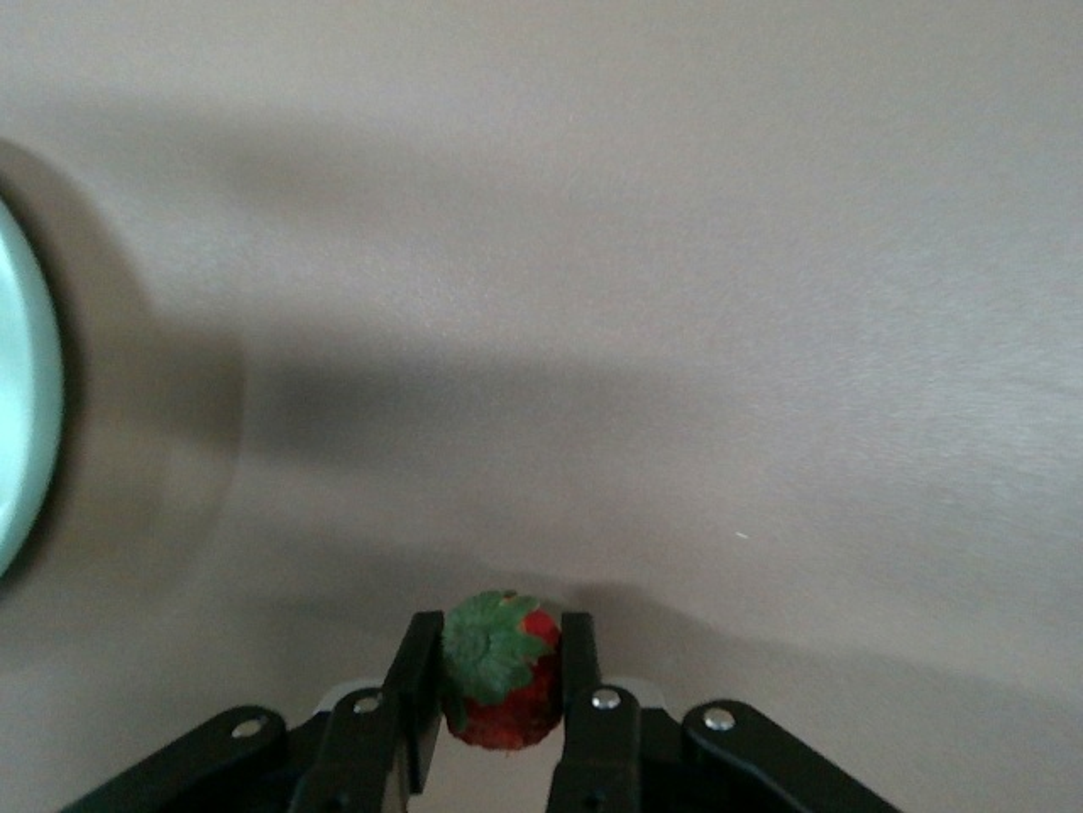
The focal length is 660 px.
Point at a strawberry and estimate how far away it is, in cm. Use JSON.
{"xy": [501, 642], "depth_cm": 13.7}
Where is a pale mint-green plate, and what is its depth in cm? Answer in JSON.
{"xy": [31, 373], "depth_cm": 20.0}
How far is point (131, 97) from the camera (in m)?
0.21
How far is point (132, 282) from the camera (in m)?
0.21
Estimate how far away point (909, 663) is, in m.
0.16
